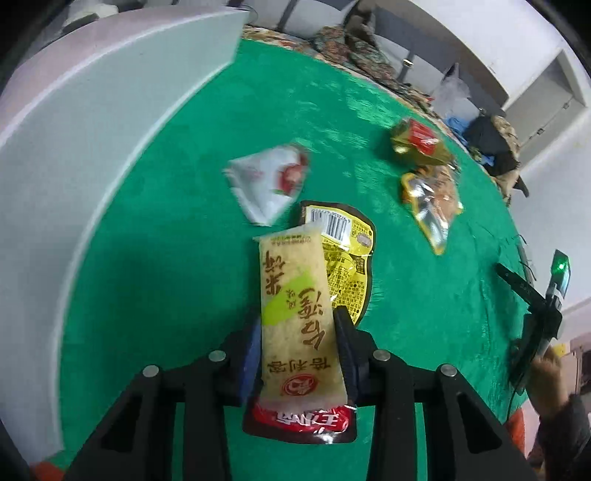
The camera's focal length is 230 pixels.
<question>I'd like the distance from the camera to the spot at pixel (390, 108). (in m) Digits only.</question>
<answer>0.407</answer>
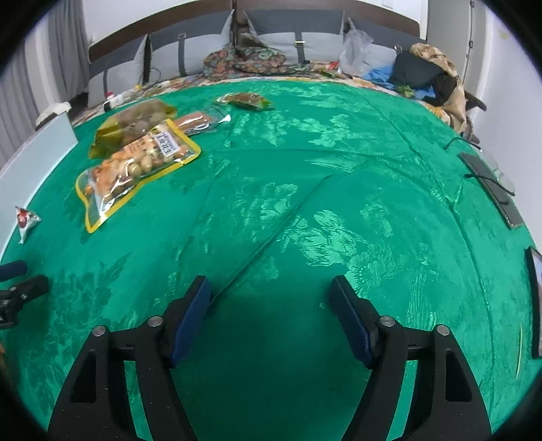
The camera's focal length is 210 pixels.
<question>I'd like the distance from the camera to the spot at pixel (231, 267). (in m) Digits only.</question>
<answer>0.132</answer>
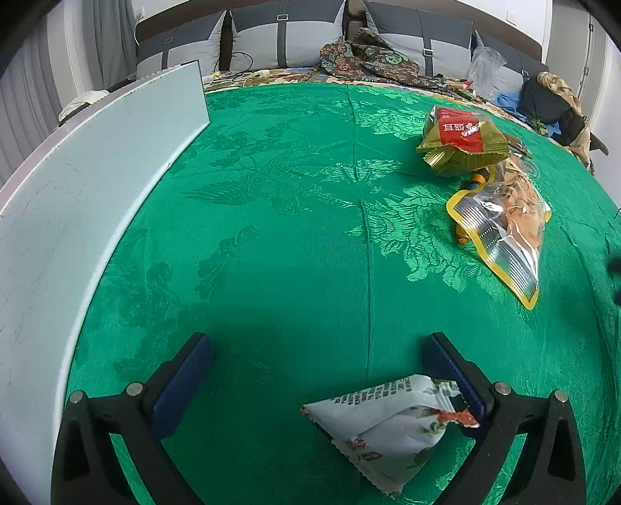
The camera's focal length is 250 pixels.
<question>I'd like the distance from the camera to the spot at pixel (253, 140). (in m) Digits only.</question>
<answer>0.246</answer>
